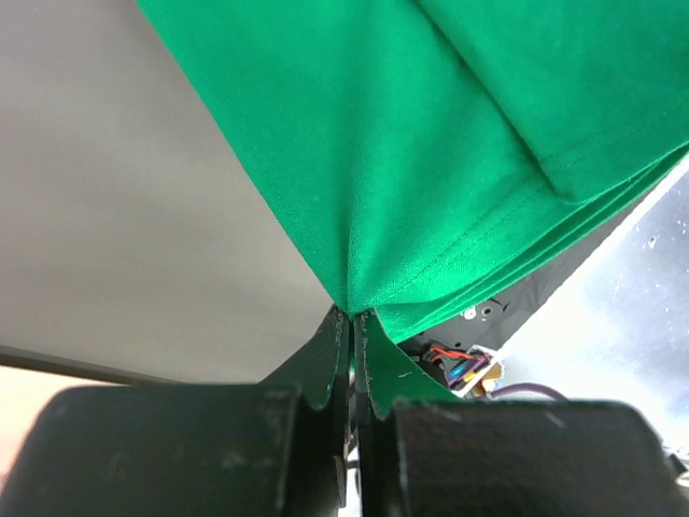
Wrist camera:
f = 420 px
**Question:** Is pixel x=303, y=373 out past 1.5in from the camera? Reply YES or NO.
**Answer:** YES

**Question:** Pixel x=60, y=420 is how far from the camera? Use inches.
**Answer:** about 1.3in

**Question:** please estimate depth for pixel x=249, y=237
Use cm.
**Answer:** about 27.9cm

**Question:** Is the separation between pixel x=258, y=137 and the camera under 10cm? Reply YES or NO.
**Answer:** NO

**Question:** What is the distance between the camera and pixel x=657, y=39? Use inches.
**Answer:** about 6.9in

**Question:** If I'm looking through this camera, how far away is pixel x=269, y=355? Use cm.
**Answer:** about 34.4cm

